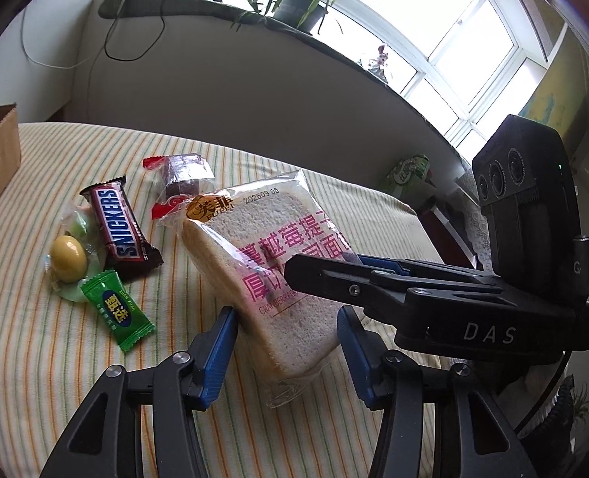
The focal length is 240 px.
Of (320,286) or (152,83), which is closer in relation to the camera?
(320,286)

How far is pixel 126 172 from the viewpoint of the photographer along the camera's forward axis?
0.165 m

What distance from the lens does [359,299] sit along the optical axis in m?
0.085

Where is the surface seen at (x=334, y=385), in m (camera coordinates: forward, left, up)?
(0.140, -0.028, -0.099)

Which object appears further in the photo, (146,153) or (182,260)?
(146,153)

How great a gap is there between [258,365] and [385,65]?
0.970 metres

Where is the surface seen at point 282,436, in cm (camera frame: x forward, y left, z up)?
(10.2, 0.6, -11.3)

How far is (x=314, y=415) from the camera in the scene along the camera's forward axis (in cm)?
11.9

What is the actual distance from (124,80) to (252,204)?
23.89 inches

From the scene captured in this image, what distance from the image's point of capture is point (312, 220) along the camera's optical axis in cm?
13.5

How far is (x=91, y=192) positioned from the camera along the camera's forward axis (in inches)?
4.51

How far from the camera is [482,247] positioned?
89.5cm

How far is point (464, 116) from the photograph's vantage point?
57.22 inches

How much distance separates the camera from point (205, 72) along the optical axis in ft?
1.466

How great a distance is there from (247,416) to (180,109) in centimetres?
64.6

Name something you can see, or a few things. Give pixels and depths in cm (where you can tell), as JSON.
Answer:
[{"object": "yellow ball", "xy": [69, 258]}, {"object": "Snickers", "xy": [119, 228], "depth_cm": 11.7}, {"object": "red-ended pack", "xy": [180, 182], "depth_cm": 14.8}, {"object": "green candy", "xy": [117, 310], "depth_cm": 10.0}]

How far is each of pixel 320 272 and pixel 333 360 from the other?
92mm

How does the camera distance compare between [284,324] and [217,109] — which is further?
[217,109]
